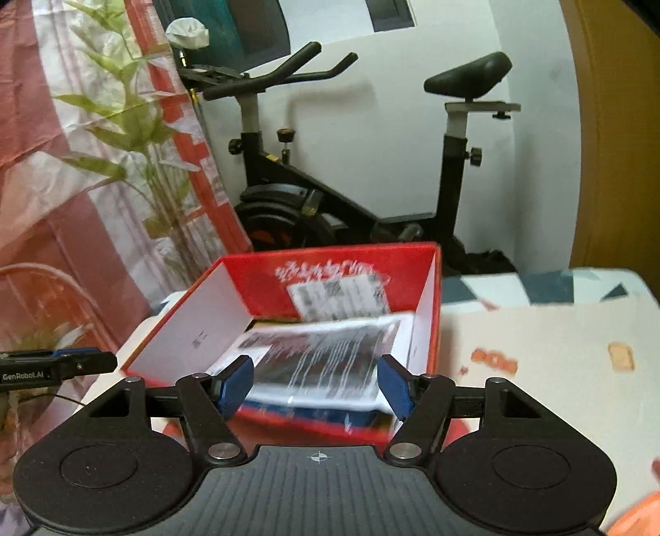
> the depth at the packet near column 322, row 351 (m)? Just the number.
0.34
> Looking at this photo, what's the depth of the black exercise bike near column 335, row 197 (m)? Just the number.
0.89
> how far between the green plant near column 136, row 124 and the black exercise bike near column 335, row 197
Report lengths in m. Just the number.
0.59
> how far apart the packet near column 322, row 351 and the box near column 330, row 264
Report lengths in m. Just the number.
0.11
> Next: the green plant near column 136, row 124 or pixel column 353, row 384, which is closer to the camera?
pixel column 353, row 384
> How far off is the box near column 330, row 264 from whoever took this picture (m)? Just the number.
0.38
